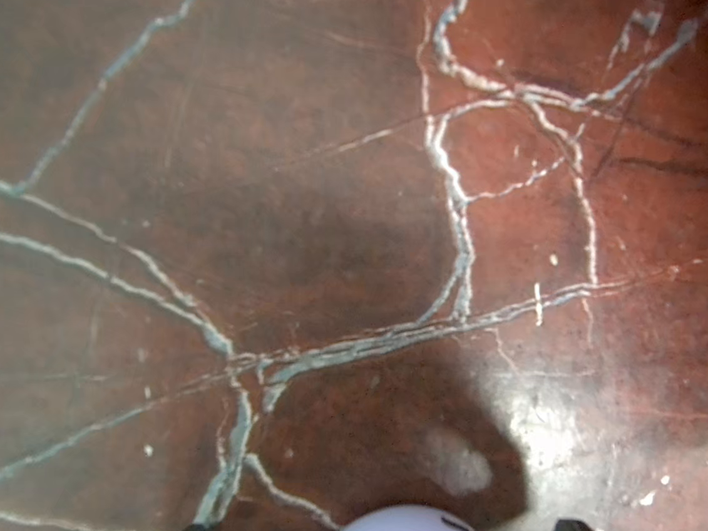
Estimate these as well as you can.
Input: Find the distance between point x=307, y=146 and point x=302, y=372.
[1] 0.045 m
[2] 0.067 m
Output: 1
Input: What is the distance between the camera and point x=585, y=406?
[1] 0.097 m
[2] 0.203 m
[3] 0.424 m
Output: 1
Input: Need depth of point x=109, y=337 from the camera.
[1] 0.886 m
[2] 0.194 m
[3] 0.415 m
[4] 0.091 m
Output: 4
